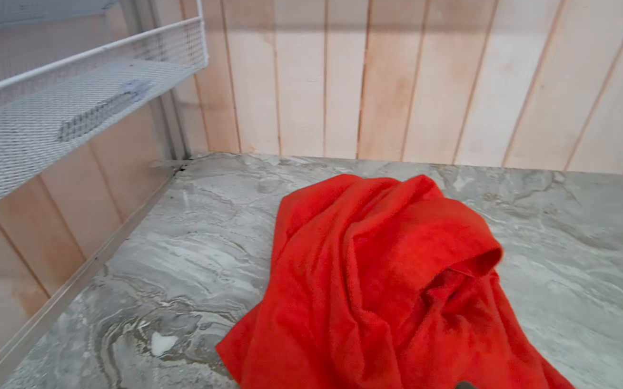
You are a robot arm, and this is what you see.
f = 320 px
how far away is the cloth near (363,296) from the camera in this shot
19.9 centimeters
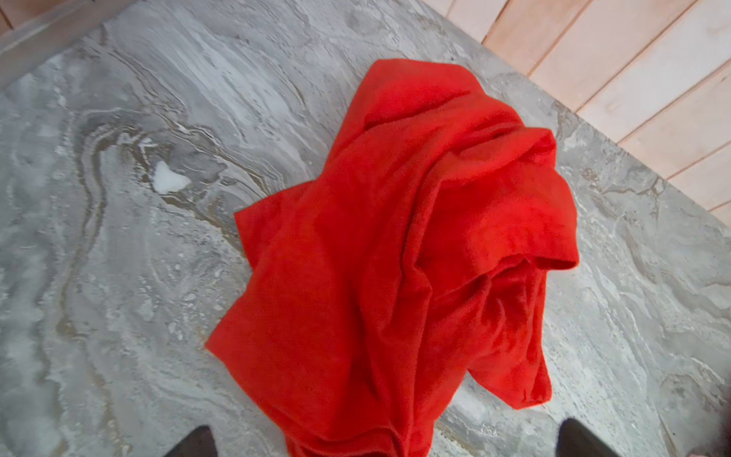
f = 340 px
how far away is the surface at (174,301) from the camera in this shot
19.6 centimeters
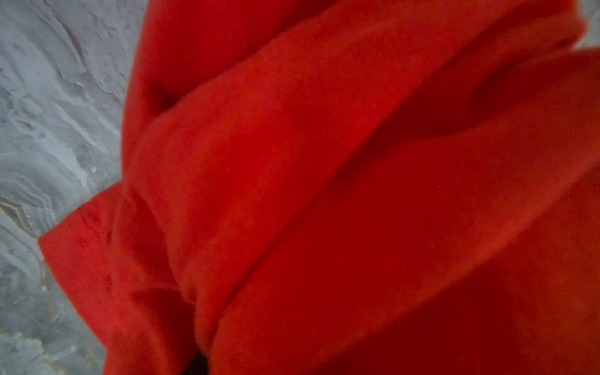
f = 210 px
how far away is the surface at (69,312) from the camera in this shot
9.9 centimeters
